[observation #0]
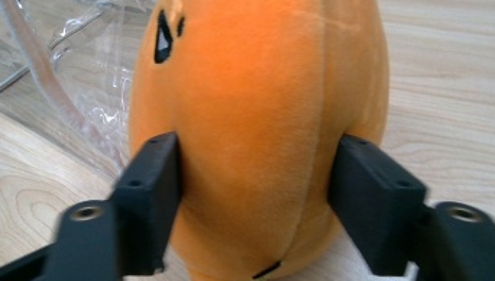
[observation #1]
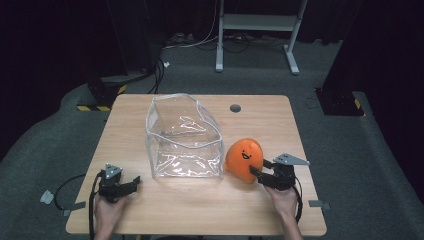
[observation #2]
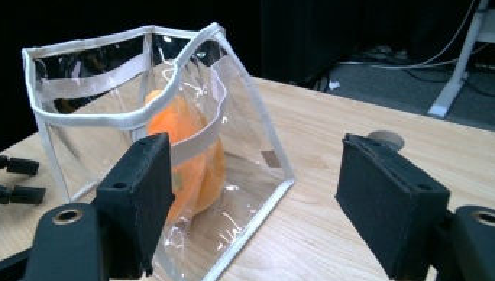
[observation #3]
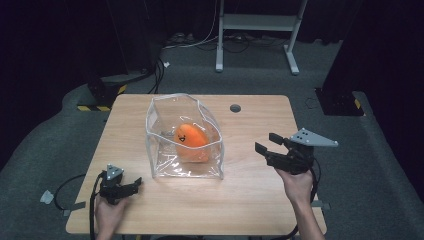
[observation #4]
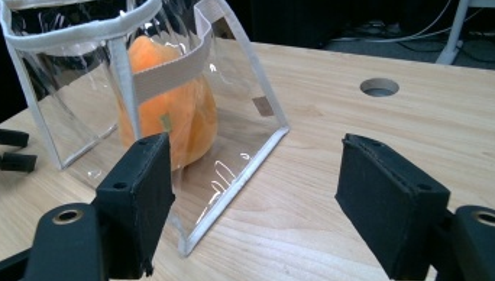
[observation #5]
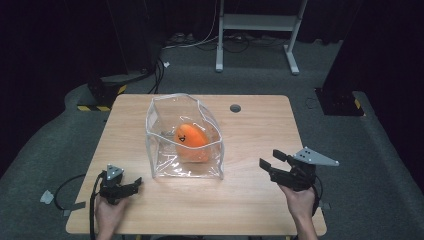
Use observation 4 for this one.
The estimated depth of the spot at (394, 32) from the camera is 1.924 metres.
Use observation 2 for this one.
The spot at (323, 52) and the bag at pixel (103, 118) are 1.683 metres apart.
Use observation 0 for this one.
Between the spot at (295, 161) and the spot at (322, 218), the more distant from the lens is the spot at (322, 218).
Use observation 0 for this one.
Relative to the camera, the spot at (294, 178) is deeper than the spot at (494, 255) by 0.027 metres.
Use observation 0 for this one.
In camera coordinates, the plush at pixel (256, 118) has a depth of 0.080 metres.
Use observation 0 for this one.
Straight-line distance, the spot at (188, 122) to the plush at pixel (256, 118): 0.020 metres.
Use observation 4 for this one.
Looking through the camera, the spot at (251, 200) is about 0.325 metres away.
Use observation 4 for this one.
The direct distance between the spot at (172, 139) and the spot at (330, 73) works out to 0.295 metres.
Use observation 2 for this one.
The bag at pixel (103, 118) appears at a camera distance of 0.190 metres.
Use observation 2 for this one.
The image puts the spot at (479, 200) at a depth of 0.360 metres.
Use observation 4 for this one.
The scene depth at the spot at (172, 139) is 0.303 metres.
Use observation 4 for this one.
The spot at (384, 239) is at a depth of 0.082 metres.
